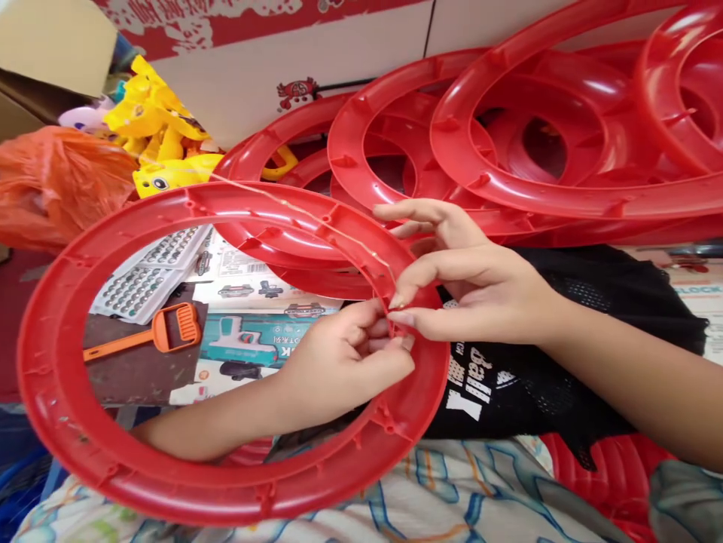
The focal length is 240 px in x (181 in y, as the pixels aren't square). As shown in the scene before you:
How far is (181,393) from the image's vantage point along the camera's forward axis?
0.827ft

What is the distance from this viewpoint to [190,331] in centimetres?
27.4

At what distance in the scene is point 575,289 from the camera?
0.708 ft

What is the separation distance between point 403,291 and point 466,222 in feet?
0.20

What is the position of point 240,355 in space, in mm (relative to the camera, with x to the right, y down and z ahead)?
(-137, 125, 264)

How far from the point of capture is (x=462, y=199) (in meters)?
0.26

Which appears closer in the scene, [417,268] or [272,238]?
[417,268]

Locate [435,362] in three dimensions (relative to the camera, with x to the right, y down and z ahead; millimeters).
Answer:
(47, 77, 160)

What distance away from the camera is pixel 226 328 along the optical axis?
0.28 m

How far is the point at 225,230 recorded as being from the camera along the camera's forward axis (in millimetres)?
269

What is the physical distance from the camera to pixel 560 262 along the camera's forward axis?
218mm

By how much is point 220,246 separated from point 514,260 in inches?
13.65

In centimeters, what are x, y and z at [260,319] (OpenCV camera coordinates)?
(-12.1, 7.5, 28.2)

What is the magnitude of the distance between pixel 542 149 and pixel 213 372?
555mm

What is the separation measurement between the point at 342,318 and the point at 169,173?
0.35 meters

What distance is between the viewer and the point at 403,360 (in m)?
0.14

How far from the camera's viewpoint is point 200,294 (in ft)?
0.99

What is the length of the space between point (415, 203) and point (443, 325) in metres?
0.09

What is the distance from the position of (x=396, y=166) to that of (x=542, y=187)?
8.17 inches
